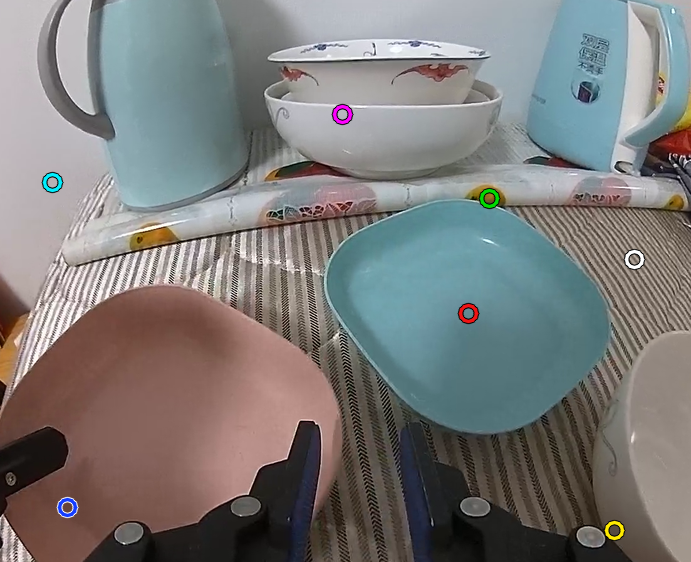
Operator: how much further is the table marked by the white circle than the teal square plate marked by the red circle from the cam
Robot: Depth-wise, the table marked by the white circle exceeds the teal square plate marked by the red circle by 41 mm.
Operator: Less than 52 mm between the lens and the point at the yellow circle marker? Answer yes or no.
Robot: no
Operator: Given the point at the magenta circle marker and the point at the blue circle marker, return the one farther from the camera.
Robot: Of the point at the magenta circle marker and the point at the blue circle marker, the more remote from the camera is the point at the magenta circle marker.
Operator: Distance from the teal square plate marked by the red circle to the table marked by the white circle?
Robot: Going straight from the table marked by the white circle to the teal square plate marked by the red circle covers 177 mm.
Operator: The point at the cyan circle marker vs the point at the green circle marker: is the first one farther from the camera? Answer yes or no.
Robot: yes
